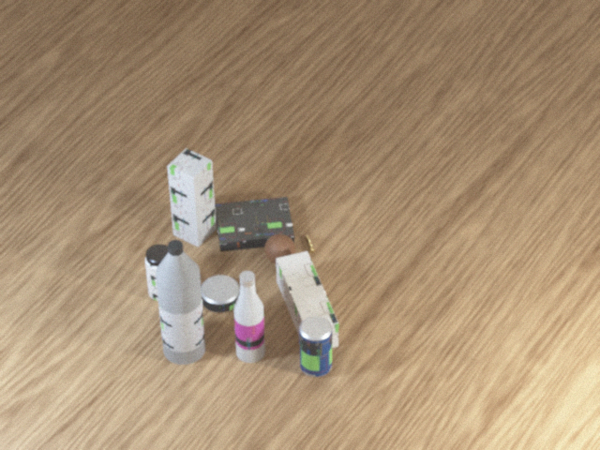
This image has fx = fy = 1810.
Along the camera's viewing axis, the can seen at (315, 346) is 12.0 feet out.
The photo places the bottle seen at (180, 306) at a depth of 11.9 feet.
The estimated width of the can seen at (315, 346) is 0.2 feet.
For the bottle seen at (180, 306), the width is 0.3 feet.
